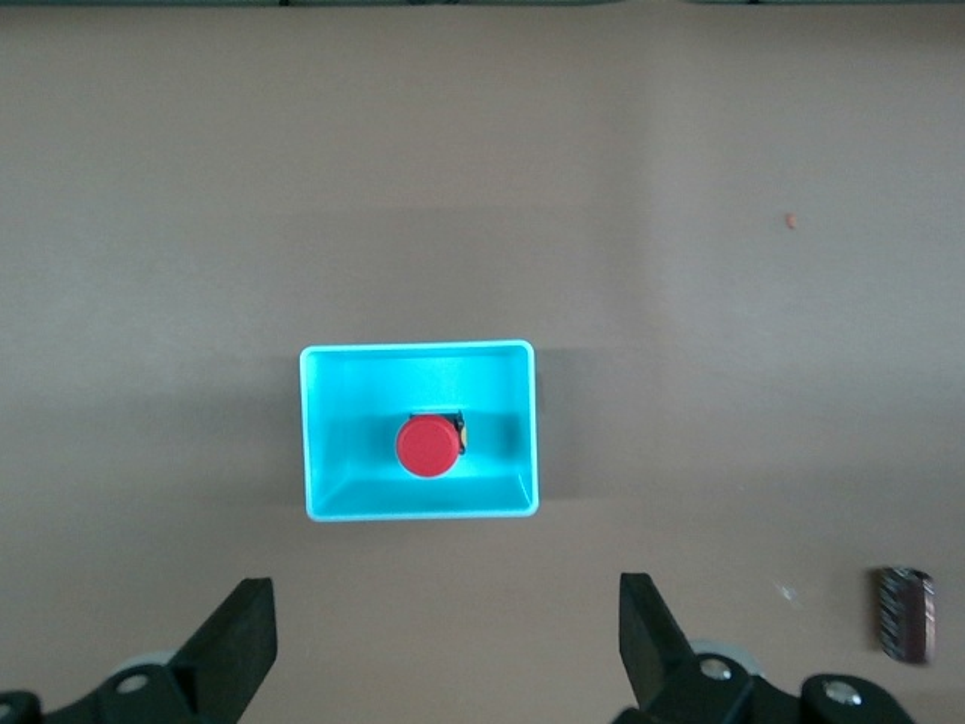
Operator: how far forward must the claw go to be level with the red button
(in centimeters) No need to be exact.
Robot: 19 cm
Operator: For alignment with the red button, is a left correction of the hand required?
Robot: Yes
